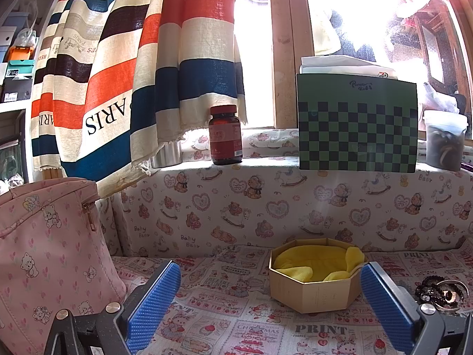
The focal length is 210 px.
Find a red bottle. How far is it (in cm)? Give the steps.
Position in the image: (226, 135)
Edges: (209, 136), (241, 133)
Size in the image = sqrt((241 - 209)**2 + (136 - 133)**2) = 32 px
Real size ~ 5.5 cm
Depth = focal length * real size / size in the image = 210 * 5.5 / 32 = 36.1 cm
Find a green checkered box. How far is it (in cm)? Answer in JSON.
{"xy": [357, 124], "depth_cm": 25.2}
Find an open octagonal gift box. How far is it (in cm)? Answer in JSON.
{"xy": [314, 286], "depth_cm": 19.9}
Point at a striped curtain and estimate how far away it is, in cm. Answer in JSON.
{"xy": [131, 65], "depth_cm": 29.7}
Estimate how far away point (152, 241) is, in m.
0.41
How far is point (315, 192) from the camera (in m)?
0.32
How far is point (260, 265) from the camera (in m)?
0.32
